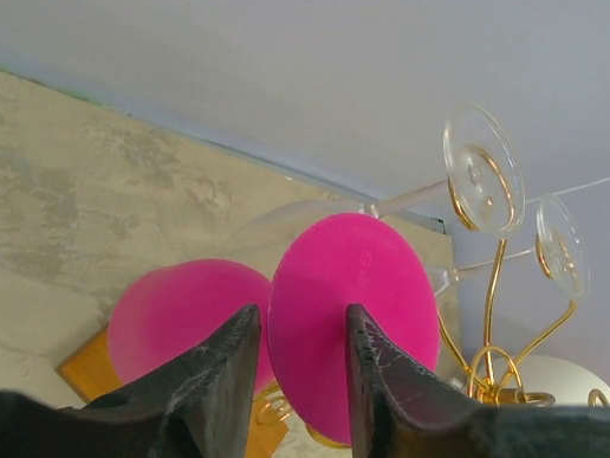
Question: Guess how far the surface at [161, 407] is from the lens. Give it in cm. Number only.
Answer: 7.0

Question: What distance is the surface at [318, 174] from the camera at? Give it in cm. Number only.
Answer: 65.7

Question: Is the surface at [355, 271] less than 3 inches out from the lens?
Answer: no

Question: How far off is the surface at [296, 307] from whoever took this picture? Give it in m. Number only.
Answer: 0.136

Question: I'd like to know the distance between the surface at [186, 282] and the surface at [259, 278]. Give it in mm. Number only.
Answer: 34

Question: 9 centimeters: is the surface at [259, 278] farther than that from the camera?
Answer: yes

